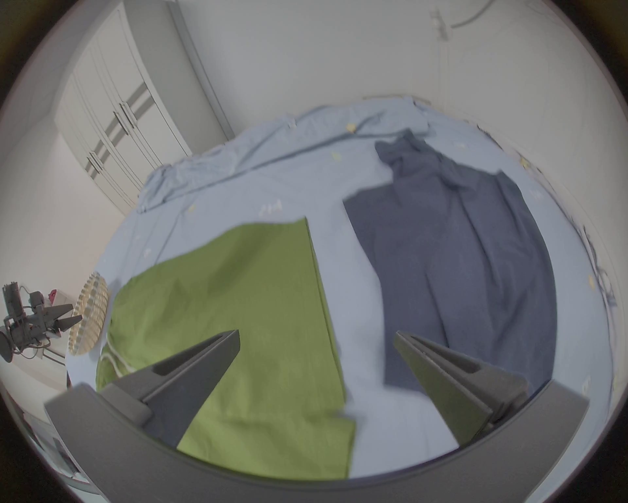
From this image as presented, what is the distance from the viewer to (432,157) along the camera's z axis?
0.26m

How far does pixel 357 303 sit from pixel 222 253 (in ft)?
0.65

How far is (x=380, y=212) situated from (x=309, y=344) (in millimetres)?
202

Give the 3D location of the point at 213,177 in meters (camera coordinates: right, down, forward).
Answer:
(-0.340, -0.250, 0.497)

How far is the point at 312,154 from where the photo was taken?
1.432 ft

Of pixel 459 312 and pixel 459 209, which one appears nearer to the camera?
pixel 459 312

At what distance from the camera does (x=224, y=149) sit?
0.56 metres

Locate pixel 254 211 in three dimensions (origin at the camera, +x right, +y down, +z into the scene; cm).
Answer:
(-12.0, -8.1, 32.9)

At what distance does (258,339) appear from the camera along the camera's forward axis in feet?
0.56

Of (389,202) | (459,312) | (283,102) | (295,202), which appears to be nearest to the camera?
(459,312)

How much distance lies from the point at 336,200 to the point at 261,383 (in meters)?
0.28

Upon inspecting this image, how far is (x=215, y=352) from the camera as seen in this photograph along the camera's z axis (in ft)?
0.21

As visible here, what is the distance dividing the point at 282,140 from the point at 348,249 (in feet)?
1.41

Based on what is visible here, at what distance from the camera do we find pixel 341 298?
18.8 centimetres

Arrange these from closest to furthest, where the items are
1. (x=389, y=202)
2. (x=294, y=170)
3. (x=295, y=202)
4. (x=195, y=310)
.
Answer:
(x=195, y=310)
(x=389, y=202)
(x=295, y=202)
(x=294, y=170)

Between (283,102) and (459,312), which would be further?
(283,102)

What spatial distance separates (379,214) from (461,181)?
172 millimetres

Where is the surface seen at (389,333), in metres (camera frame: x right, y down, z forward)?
(0.075, 0.080, 0.150)

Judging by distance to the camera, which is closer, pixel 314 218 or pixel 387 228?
pixel 387 228

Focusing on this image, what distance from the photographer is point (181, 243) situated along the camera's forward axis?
0.34m

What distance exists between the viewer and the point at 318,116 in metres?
0.47

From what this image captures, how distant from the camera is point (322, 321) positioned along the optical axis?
17.3 centimetres

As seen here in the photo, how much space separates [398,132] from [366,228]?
0.38 m
